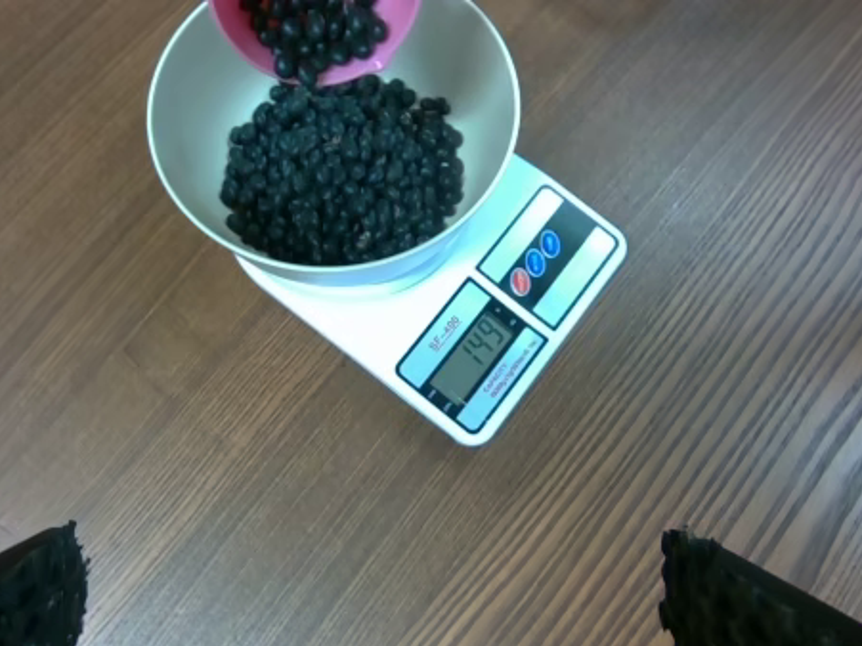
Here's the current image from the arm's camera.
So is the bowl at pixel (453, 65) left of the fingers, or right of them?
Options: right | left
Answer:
right
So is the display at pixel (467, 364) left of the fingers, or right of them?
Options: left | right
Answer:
right
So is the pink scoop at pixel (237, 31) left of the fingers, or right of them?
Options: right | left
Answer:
left
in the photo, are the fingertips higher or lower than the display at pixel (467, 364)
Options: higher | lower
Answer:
lower
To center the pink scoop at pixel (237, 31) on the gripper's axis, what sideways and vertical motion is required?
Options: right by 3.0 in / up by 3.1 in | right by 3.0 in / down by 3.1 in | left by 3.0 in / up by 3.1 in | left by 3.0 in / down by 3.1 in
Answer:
left by 3.0 in / up by 3.1 in
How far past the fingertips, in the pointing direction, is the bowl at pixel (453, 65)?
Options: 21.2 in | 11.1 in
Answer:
11.1 in
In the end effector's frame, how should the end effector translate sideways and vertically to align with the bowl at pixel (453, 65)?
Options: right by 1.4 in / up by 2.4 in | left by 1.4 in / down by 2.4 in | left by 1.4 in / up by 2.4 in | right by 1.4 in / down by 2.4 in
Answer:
right by 1.4 in / up by 2.4 in
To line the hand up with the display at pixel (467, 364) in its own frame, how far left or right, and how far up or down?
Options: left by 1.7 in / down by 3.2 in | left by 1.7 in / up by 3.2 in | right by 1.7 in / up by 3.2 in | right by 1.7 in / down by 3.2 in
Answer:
right by 1.7 in / down by 3.2 in
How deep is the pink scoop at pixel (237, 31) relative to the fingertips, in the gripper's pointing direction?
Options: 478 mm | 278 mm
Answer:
278 mm
